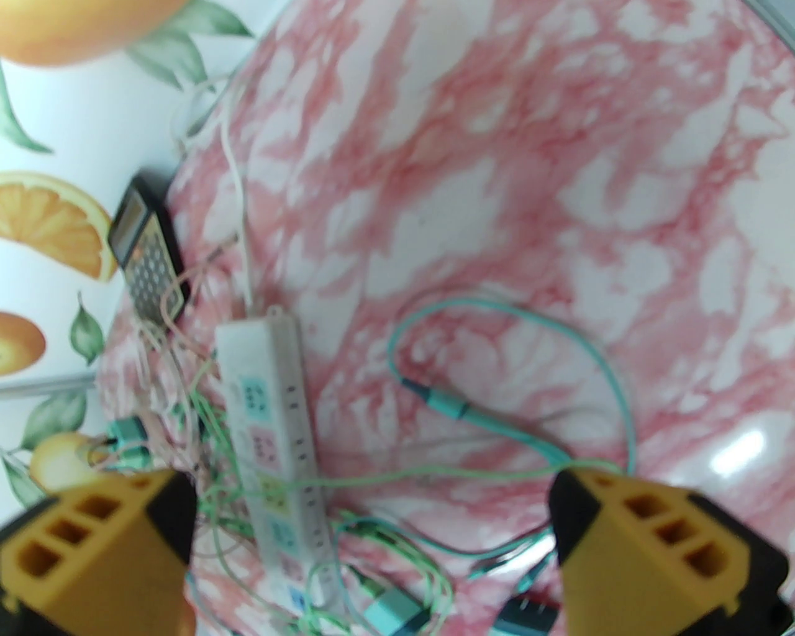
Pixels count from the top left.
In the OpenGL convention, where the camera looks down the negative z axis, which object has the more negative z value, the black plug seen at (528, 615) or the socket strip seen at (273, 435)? the socket strip
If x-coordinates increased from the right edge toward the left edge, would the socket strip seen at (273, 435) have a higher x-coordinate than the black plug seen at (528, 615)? yes
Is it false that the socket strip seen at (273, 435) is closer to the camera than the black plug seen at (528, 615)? yes
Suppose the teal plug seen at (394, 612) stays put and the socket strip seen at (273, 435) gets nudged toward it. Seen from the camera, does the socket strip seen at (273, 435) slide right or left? right
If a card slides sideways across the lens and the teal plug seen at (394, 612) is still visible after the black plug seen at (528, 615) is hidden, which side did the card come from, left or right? right
